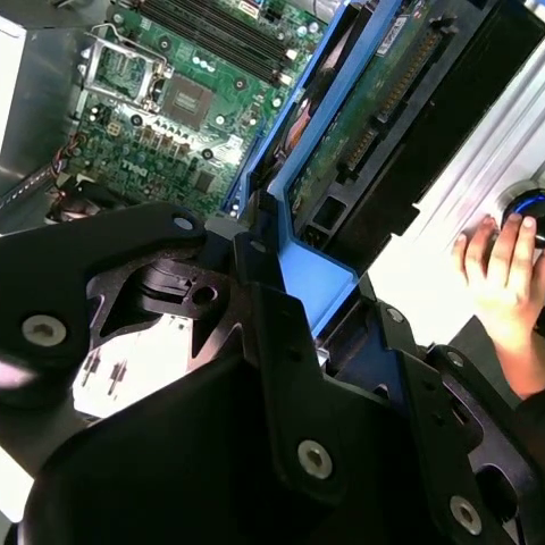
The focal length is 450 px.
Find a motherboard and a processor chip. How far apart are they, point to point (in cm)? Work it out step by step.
Motherboard: pixel (191, 78), depth: about 41.5 cm
Processor chip: pixel (186, 105), depth: about 42.5 cm
Gap in the image plane: about 2.2 cm
Depth gap = 42.5 - 41.5 = 1.0 cm
Total distance = sqrt(gap in the image plane^2 + depth gap^2) = sqrt(2.2^2 + 1.0^2) = 2.4 cm
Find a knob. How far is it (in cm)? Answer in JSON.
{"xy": [537, 203], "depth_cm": 46.8}
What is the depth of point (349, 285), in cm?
13.5
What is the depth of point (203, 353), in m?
0.106
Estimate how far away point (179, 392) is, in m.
0.075
